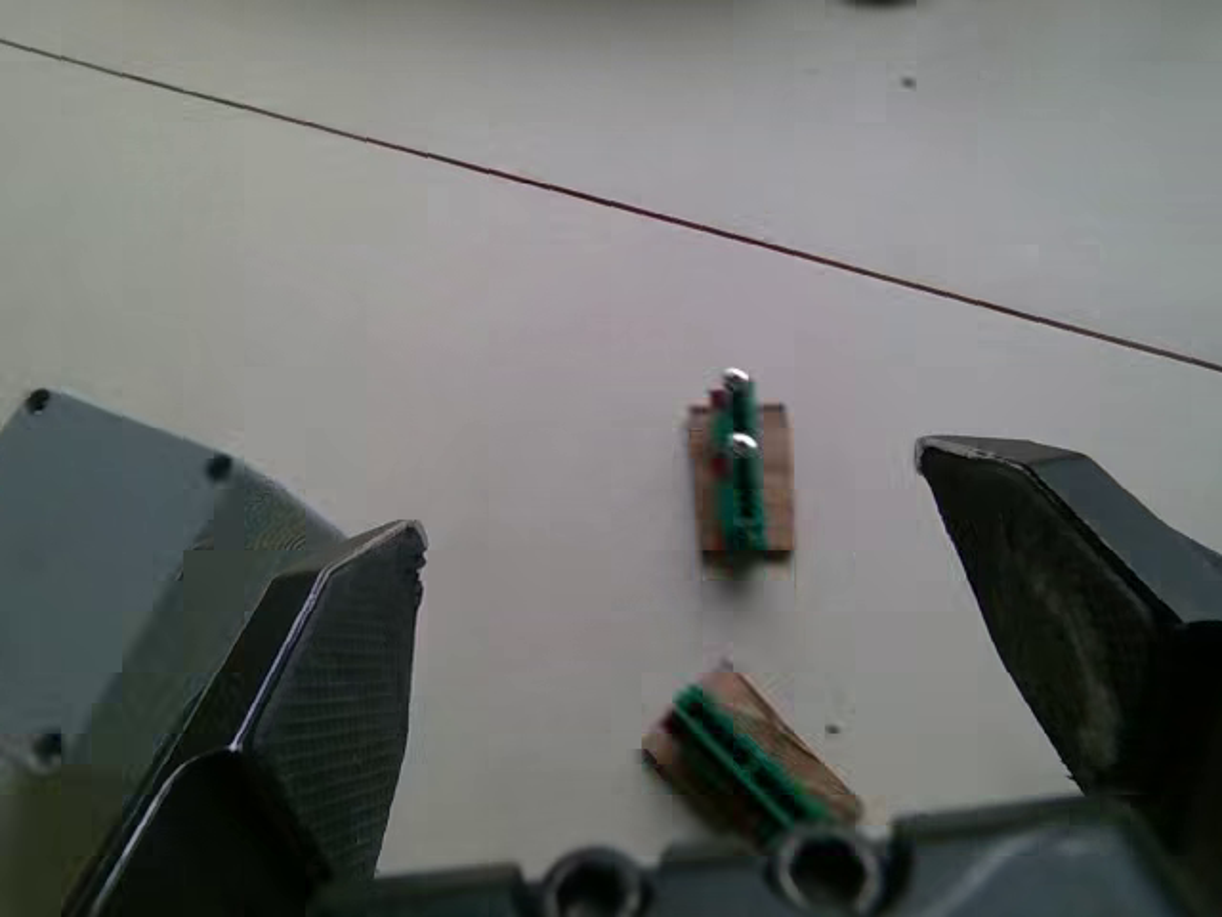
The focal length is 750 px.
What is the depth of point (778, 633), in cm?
18.6
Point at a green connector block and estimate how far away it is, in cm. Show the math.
Location: (728, 759)
Edge pixels: (721, 792), (762, 749)
Apparent size = sqrt((762 - 721)**2 + (792 - 749)**2) = 59 px
Actual size ~ 1.3 cm
Depth = focal length * actual size / apparent size = 750 * 1.3 / 59 = 16.5 cm
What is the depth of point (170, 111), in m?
0.293
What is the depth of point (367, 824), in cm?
7.4
